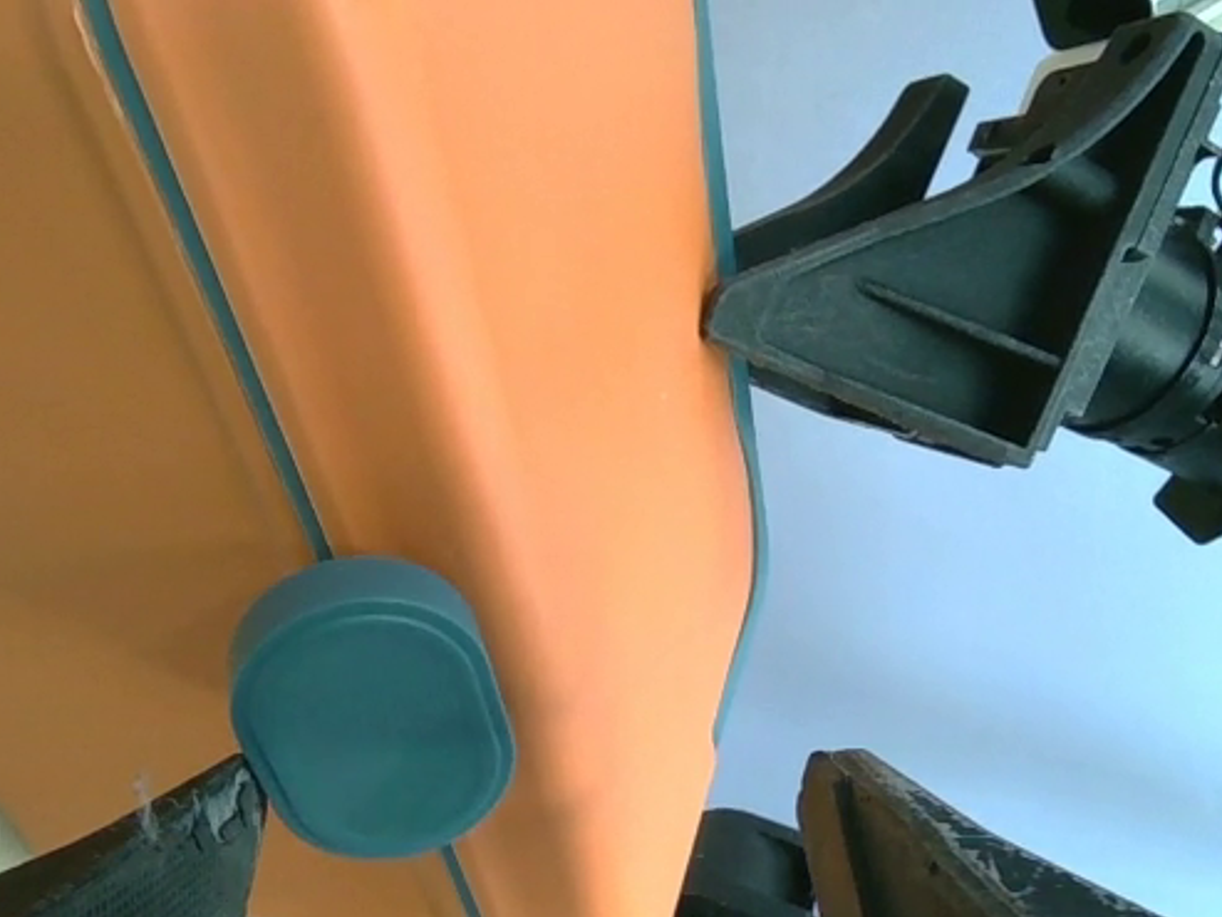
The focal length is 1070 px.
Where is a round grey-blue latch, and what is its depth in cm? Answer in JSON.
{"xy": [365, 685], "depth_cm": 13.8}
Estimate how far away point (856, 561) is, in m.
0.688
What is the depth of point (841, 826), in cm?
14.0
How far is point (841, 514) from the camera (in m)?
0.681
